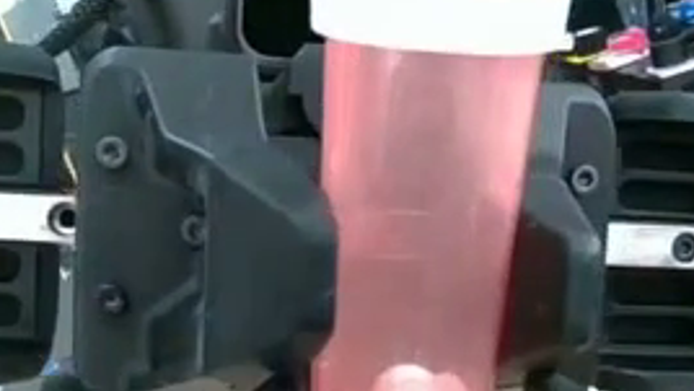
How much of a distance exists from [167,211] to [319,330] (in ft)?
0.15

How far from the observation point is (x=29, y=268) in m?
0.16

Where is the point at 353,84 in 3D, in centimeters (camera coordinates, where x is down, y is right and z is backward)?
(-1.2, 0.1, -9.5)

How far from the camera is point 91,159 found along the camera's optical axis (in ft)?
0.45

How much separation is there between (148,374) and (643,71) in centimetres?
236.2

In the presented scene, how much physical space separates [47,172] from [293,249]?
8.0 centimetres

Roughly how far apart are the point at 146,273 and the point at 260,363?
0.125ft

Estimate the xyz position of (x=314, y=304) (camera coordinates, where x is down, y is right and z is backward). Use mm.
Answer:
(13, -4, -98)

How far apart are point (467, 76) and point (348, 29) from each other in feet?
0.05

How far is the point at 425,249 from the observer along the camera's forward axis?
0.10m

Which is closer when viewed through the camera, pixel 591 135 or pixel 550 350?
pixel 550 350

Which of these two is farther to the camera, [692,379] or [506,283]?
[692,379]

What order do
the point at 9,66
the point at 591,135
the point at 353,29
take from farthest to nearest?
the point at 9,66 > the point at 591,135 > the point at 353,29

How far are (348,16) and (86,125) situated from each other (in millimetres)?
62

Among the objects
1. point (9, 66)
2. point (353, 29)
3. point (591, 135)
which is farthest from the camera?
point (9, 66)

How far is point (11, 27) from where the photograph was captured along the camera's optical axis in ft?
11.23

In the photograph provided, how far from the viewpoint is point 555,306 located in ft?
0.33

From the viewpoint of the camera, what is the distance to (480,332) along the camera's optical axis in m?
0.10

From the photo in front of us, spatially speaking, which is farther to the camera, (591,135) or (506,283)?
(591,135)

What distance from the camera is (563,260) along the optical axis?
0.324ft

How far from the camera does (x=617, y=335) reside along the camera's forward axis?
0.570ft

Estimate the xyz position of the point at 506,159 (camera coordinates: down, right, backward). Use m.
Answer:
(-0.004, 0.018, -0.097)

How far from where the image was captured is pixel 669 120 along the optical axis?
15.7 cm
